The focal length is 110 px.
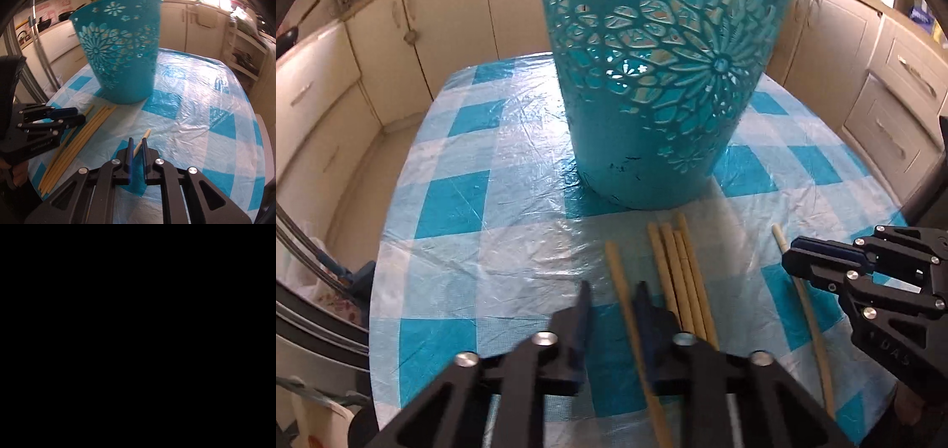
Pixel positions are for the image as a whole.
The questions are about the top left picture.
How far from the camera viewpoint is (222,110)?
0.15m

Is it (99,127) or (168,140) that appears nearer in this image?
(168,140)

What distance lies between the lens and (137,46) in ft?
0.33

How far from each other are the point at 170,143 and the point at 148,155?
2.11 inches

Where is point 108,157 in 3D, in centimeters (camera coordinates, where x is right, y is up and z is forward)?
(-3.7, -5.3, 12.2)

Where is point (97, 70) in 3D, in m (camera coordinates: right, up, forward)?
(-0.056, 0.062, 0.129)

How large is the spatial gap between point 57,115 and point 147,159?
0.478 feet

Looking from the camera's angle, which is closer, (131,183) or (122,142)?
(131,183)

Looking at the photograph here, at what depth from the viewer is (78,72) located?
0.926 feet

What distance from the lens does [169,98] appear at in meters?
0.17

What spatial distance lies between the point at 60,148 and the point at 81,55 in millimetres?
1289

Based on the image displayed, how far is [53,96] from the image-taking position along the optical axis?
0.23 metres

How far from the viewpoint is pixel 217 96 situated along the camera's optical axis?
0.17 metres

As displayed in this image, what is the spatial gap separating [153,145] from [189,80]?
0.17m

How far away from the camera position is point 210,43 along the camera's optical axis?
0.62 metres

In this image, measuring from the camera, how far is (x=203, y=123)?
0.450 feet

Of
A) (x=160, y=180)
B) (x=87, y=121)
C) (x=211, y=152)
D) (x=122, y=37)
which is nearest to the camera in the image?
(x=160, y=180)
